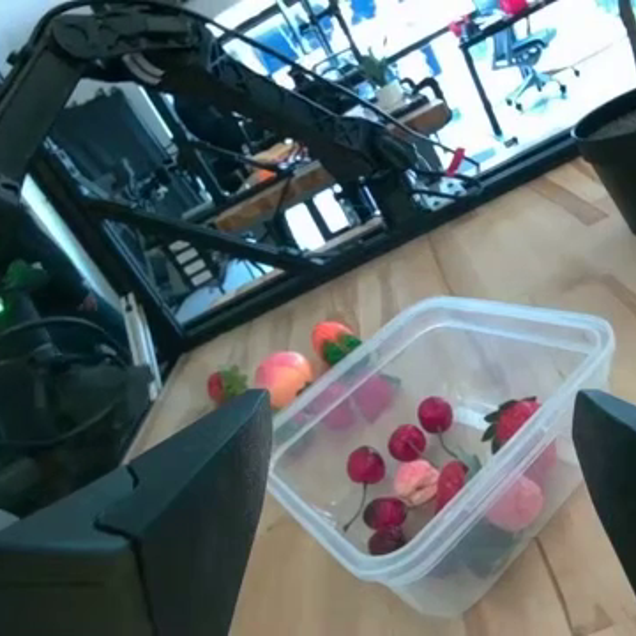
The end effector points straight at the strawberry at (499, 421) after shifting 5.1 centimeters right and 10.8 centimeters down.
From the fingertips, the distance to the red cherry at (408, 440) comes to 26.0 centimeters.
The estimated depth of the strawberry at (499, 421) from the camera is 31.7 centimeters.
